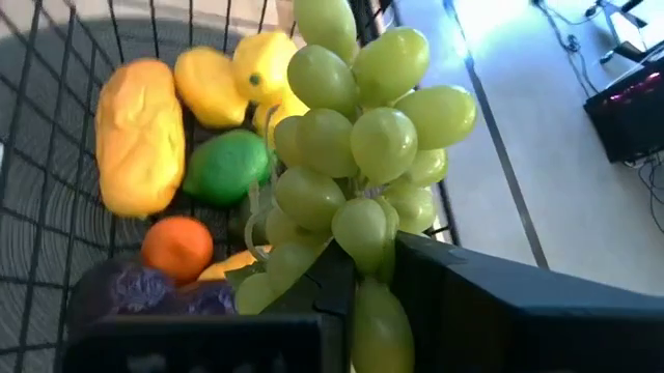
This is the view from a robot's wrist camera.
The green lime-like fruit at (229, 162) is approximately 6.3 centimeters in width.
